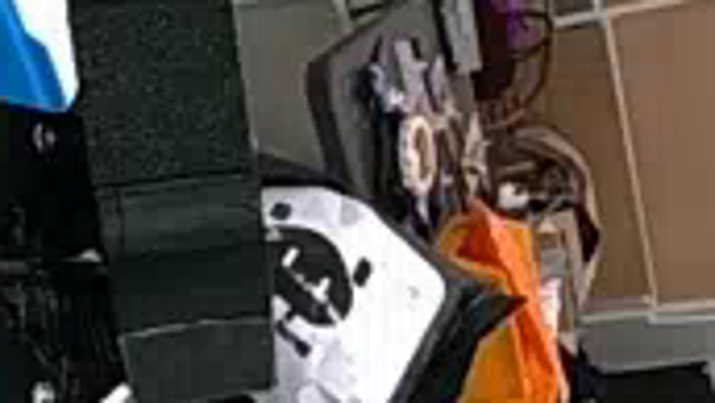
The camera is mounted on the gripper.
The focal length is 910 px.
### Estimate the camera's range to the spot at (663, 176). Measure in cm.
328.5 centimetres

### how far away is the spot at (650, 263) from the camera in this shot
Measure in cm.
341.2 centimetres

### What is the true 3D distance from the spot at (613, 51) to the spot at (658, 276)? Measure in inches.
35.3 inches

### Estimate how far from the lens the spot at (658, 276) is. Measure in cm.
342.4 centimetres

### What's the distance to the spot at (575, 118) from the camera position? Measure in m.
3.285 metres

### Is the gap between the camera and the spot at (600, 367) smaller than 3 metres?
No

